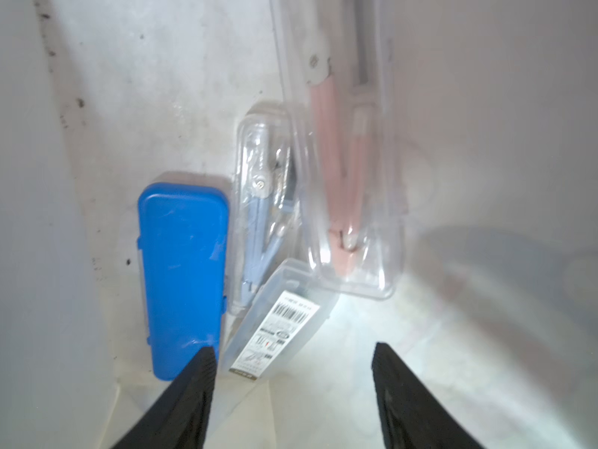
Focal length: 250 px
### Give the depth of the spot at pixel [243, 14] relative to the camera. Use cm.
Looks like 12 centimetres.

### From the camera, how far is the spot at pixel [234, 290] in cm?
About 18 centimetres from the camera.

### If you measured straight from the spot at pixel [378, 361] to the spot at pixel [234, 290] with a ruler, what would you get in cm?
Somewhere around 12 centimetres.

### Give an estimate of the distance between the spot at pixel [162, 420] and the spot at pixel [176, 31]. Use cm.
It's about 15 centimetres.

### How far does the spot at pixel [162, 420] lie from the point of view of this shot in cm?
About 6 centimetres from the camera.

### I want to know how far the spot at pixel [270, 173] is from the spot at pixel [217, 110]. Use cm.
~4 centimetres

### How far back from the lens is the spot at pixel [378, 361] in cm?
Roughly 10 centimetres.

